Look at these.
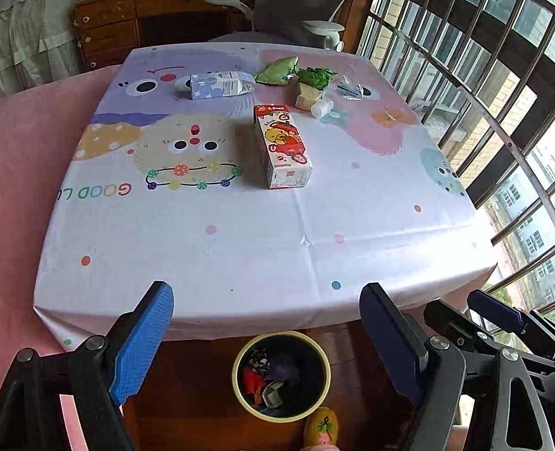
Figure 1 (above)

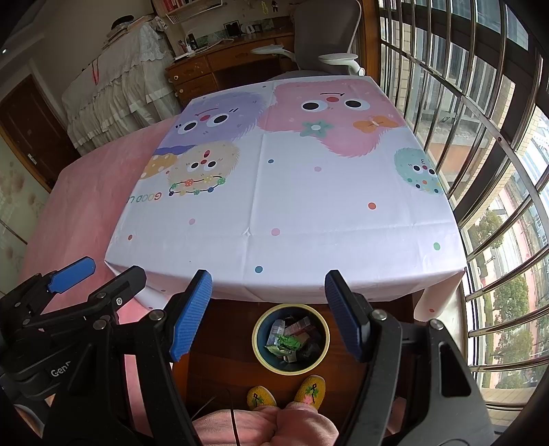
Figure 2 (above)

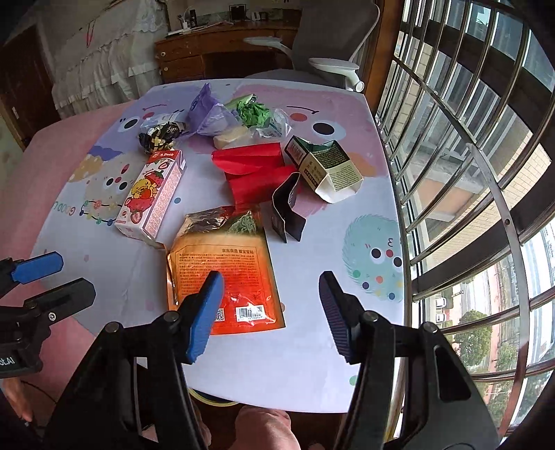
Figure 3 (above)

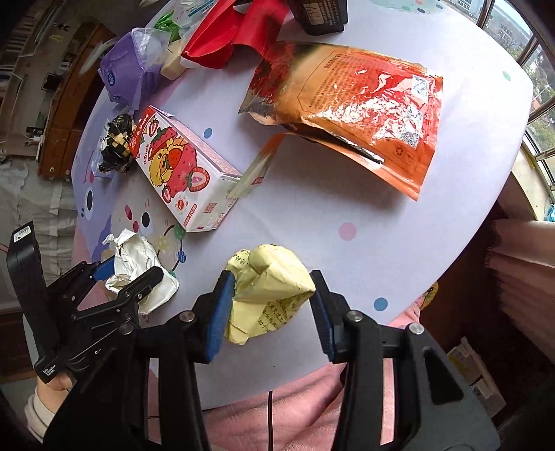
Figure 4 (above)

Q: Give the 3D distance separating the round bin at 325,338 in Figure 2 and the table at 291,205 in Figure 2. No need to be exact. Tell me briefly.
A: Looks like 499 millimeters.
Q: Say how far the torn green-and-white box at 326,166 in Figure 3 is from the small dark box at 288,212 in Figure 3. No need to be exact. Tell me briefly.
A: roughly 84 millimeters
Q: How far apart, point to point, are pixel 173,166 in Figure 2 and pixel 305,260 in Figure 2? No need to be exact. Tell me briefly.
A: roughly 388 millimeters
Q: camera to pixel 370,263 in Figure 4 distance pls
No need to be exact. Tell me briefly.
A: Estimated at 126 millimeters.
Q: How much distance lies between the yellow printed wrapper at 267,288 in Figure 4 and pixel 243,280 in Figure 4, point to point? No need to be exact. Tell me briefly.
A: roughly 16 millimeters
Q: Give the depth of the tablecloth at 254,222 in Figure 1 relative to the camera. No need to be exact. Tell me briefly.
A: Estimated at 326 millimeters.
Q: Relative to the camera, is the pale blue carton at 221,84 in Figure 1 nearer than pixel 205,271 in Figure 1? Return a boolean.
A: false
